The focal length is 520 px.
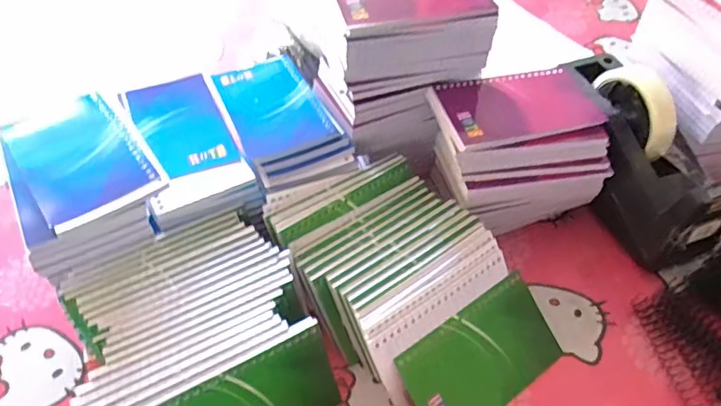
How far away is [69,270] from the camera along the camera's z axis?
14.46 inches

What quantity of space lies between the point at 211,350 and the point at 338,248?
0.122m

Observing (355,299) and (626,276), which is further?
(626,276)

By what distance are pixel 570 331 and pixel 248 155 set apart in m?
0.304

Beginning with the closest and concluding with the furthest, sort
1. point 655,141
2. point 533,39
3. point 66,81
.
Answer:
point 655,141 → point 66,81 → point 533,39

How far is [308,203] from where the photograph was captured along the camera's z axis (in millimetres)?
423

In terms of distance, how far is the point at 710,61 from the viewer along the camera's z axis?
0.451 m

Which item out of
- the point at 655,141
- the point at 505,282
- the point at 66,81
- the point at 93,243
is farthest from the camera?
the point at 66,81

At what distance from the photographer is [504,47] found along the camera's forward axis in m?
0.754

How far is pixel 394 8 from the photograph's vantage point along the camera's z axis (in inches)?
17.16

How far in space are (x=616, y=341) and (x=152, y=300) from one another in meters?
0.363

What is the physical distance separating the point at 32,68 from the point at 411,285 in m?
0.561

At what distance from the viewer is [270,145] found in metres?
0.438

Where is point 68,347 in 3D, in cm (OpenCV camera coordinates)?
(-23.3, 11.5, 41.7)

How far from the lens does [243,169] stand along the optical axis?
0.431 meters

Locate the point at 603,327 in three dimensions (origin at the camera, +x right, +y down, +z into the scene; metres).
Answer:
(0.203, 0.104, 0.438)

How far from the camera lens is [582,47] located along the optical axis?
69.9 centimetres

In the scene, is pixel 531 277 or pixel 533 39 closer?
pixel 531 277

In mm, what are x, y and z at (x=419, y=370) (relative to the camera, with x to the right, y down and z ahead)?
(42, 121, 378)

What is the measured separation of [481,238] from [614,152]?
0.155 meters

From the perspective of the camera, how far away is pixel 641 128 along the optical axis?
0.463 meters

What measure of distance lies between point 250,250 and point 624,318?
316mm

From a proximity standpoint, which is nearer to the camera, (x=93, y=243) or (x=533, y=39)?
(x=93, y=243)
